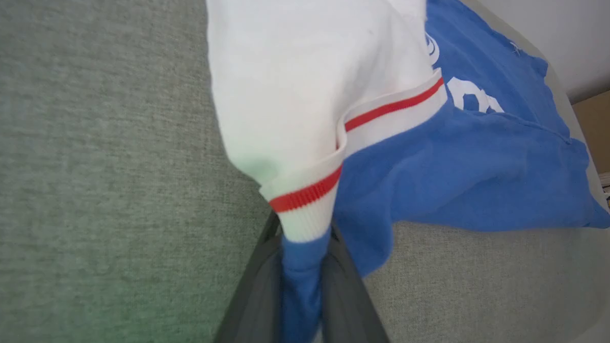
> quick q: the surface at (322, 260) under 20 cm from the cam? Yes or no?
Yes.
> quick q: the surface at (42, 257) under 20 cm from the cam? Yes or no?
Yes.
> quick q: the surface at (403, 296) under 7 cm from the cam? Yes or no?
No.
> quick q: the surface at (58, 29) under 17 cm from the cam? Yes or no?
Yes.
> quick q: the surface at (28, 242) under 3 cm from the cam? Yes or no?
No.
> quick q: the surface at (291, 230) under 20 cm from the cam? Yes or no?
Yes.
